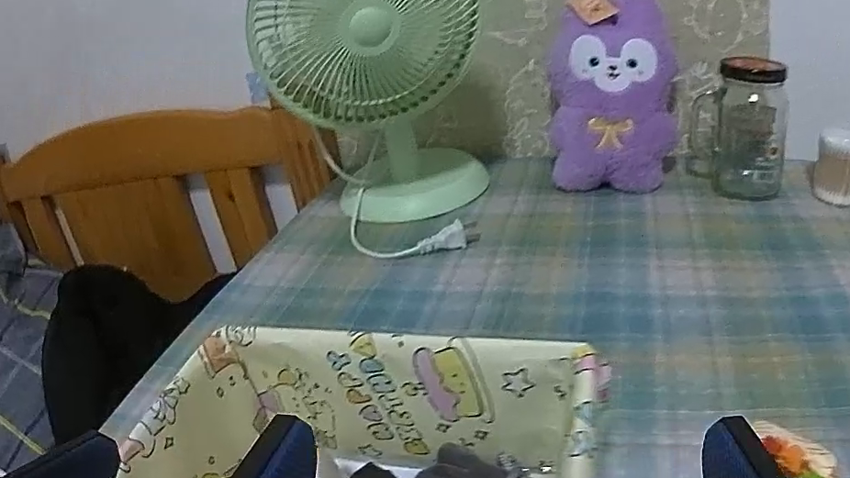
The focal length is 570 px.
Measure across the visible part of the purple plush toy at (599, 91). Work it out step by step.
True size ≈ 12.2 cm
Endpoints: (553, 91), (669, 91)
Size in pixels = 669 - 553 = 116 px
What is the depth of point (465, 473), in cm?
23.8
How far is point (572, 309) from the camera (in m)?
0.421
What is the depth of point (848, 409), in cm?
29.9
